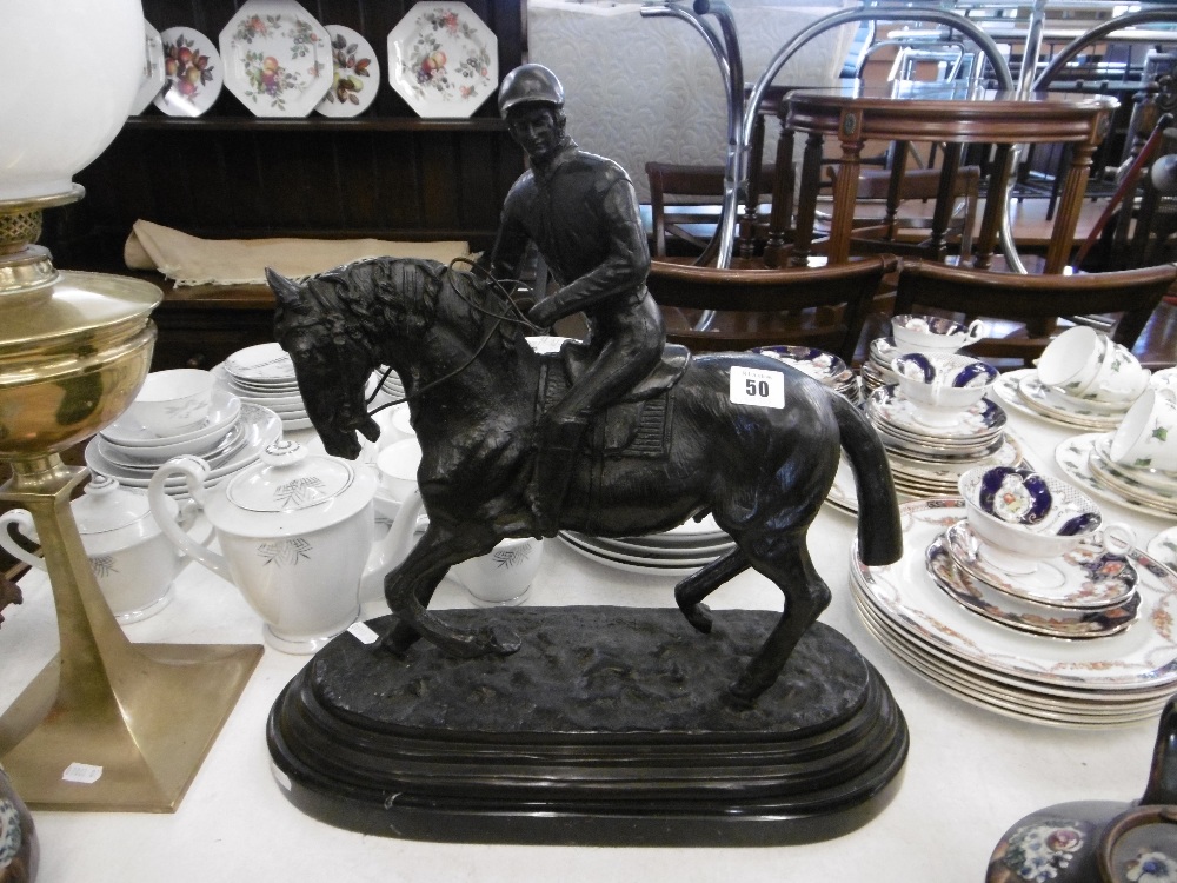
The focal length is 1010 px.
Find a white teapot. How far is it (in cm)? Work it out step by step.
Position in the image: (293, 538)
Edges: (157, 472), (380, 583)
Size in the image = sqrt((380 - 157)^2 + (583 - 472)^2) = 249 px
True size ≈ 19.4 cm
Depth = focal length * true size / size in the image = 1010 * 19.4 / 249 = 78.7 cm
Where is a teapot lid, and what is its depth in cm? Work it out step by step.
Position in the image: (290, 480)
Edges: (227, 489), (354, 471)
Size in the image = sqrt((354 - 227)^2 + (489 - 471)^2) = 128 px
True size ≈ 10.0 cm
Depth = focal length * true size / size in the image = 1010 * 10.0 / 128 = 78.9 cm
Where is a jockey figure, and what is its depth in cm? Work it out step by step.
Position in the image: (583, 270)
Edges: (547, 68), (554, 531)
Size in the image = sqrt((554 - 547)^2 + (531 - 68)^2) = 463 px
True size ≈ 29.8 cm
Depth = focal length * true size / size in the image = 1010 * 29.8 / 463 = 65.0 cm
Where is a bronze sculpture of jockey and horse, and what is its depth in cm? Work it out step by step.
Position in the image: (580, 412)
Edges: (268, 277), (904, 730)
Size in the image = sqrt((904 - 268)^2 + (730 - 277)^2) = 781 px
True size ≈ 52.0 cm
Depth = focal length * true size / size in the image = 1010 * 52.0 / 781 = 67.2 cm
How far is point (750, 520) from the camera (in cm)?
68.3
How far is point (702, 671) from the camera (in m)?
0.75
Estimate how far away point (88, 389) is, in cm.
62.1
